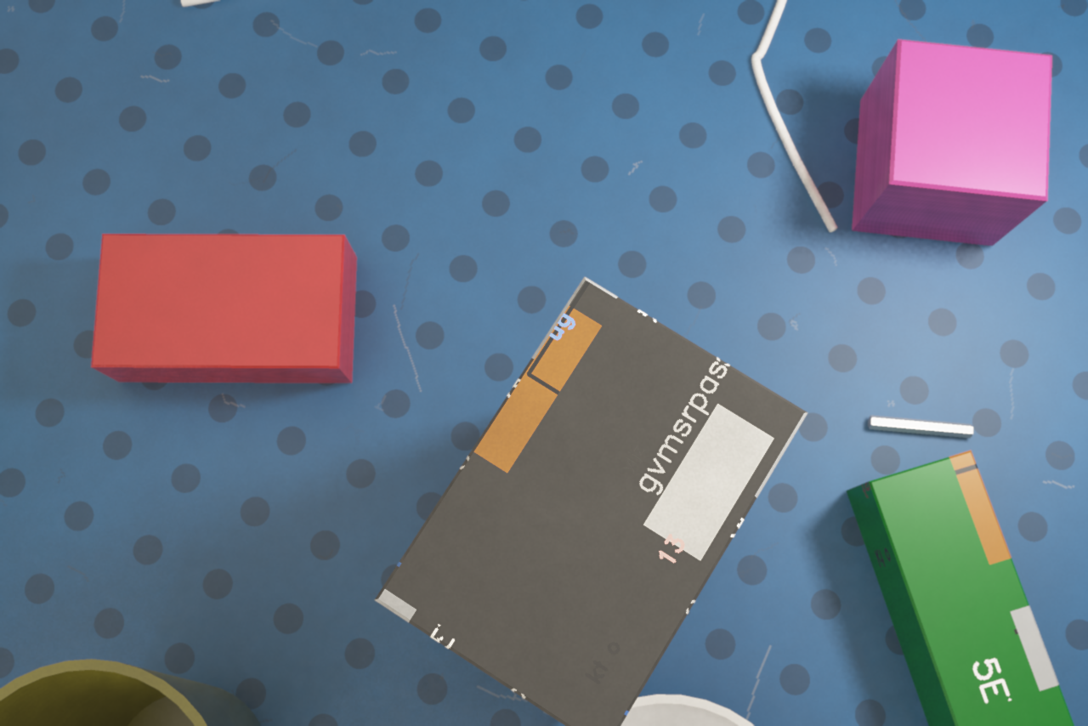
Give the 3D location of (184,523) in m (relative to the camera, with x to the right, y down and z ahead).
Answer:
(-0.138, 0.062, 0.463)

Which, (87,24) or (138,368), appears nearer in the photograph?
(138,368)

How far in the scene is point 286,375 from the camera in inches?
18.03

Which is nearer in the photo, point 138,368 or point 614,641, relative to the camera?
point 614,641

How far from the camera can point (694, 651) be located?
453 millimetres

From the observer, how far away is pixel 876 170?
1.486 feet

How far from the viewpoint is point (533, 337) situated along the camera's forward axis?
47.7cm

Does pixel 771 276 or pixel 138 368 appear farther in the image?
pixel 771 276

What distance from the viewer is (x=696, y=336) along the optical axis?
47.7cm

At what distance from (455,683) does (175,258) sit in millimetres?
191

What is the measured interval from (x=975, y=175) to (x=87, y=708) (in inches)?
14.14

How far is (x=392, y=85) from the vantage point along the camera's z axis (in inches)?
19.66

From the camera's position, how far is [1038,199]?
0.430 metres

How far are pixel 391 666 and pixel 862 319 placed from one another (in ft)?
0.748

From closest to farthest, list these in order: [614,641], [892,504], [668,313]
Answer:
[614,641] < [892,504] < [668,313]

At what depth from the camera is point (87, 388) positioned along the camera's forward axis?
1.555 feet

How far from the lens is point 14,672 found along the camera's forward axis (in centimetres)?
45.2

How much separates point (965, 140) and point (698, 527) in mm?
217

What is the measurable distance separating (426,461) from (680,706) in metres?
0.133

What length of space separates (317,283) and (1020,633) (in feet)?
0.925

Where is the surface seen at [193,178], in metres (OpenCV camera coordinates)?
(-0.144, -0.076, 0.492)

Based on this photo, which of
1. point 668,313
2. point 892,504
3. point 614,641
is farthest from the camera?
point 668,313

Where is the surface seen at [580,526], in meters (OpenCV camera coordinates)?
(0.009, 0.040, 0.293)
